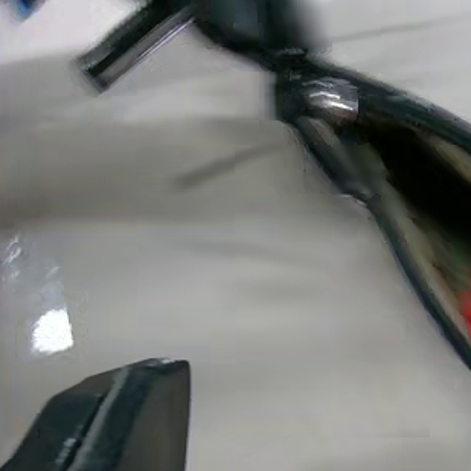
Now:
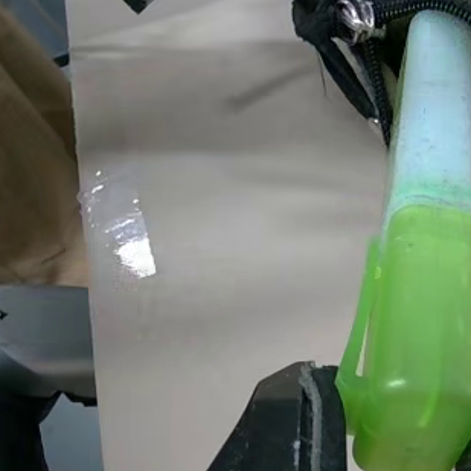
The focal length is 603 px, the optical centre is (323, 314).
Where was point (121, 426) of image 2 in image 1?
out of view
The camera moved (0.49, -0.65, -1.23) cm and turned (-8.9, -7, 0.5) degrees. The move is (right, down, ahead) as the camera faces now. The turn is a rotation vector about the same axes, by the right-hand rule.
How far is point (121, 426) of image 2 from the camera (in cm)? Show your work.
In image 1: out of view, so can't triangulate
Depth by eye ≈ 22.5 cm
